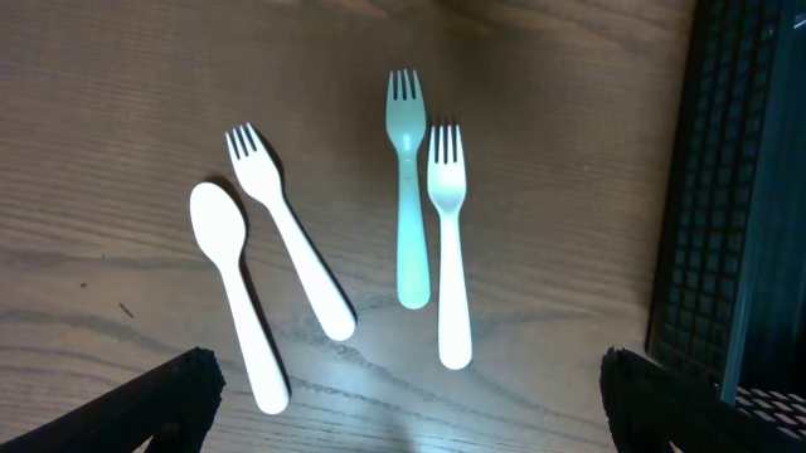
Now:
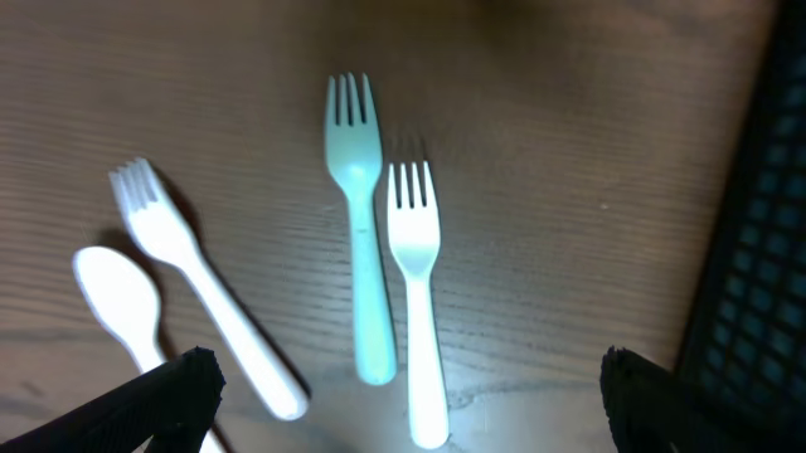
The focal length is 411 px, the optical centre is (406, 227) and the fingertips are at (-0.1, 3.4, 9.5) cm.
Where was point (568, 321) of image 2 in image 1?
[564, 259]
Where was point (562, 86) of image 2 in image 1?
[551, 82]
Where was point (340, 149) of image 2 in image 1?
[396, 118]
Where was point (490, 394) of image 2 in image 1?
[504, 322]
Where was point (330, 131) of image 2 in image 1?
[389, 105]
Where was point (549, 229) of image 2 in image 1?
[546, 184]
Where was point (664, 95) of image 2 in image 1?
[622, 90]
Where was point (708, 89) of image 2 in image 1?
[652, 87]
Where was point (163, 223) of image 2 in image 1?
[259, 169]
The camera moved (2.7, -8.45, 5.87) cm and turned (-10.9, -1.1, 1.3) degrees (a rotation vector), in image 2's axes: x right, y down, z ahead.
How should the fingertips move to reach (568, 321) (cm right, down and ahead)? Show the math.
Match in image 1: (564, 259)
Lens distortion: small
Without the rotation = (564, 259) rotated by (10.9, 1.1, -1.3) degrees = (574, 177)
Disparity in y = 177 - 321 = -144 px
Pixels from centre = 177 - 227 = -50 px
Depth = (focal length * move down - pixels from centre * move ahead) / disparity = (411 * (-8.45) - (-50) * 5.87) / (-144) = (-3472.95 - (-293.5)) / (-144) = -3179.45 / (-144) = 22.1 cm
Right of the camera = (x - centre x) * depth / focal length = (568 - 406) * 22.1 / 411 = 8.7 cm
Down from the camera = (y - centre y) * depth / focal length = (321 - 227) * 22.1 / 411 = 5.1 cm
From the fingertips = (right, down, depth) - fingertips = (8.7, 5.1, 22.1) - (-0.1, 3.4, 9.5) = (8.8, 1.7, 12.6) cm
Would the fingertips close on that exact spot? no
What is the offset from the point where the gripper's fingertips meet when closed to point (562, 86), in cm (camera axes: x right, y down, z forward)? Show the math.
Match in image 1: (551, 82)
Lens distortion: small
Without the rotation = (551, 82) rotated by (10.9, 1.1, -1.3) degrees = (569, -19)
Disparity in y = -19 - 86 = -105 px
Pixels from centre = -19 - 227 = -246 px
Depth = (focal length * move down - pixels from centre * move ahead) / disparity = (411 * (-8.45) - (-246) * 5.87) / (-105) = (-3472.95 - (-1444.02)) / (-105) = -2028.93 / (-105) = 19.3 cm
Right of the camera = (x - centre x) * depth / focal length = (562 - 406) * 19.3 / 411 = 7.3 cm
Down from the camera = (y - centre y) * depth / focal length = (86 - 227) * 19.3 / 411 = -6.6 cm
From the fingertips = (right, down, depth) - fingertips = (7.3, -6.6, 19.3) - (-0.1, 3.4, 9.5) = (7.4, -10.0, 9.8) cm
Would the fingertips close on that exact spot? no
